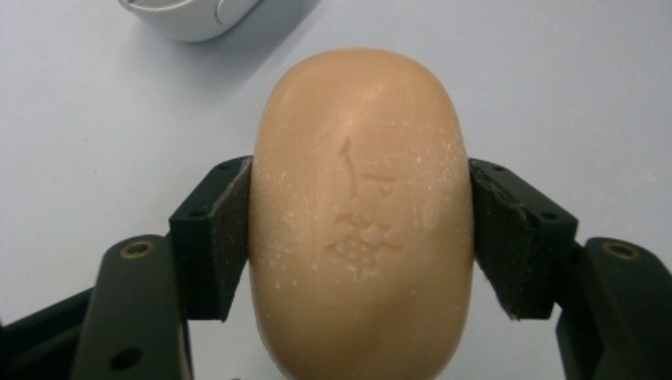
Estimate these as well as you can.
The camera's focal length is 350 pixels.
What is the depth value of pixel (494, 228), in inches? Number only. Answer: 3.3
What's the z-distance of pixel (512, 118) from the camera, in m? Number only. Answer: 0.209
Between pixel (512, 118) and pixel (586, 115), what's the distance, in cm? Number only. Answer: 4.4
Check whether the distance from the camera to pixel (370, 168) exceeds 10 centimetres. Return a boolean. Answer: False
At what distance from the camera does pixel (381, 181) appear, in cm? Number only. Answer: 8.0
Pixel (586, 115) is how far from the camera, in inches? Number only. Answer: 8.2
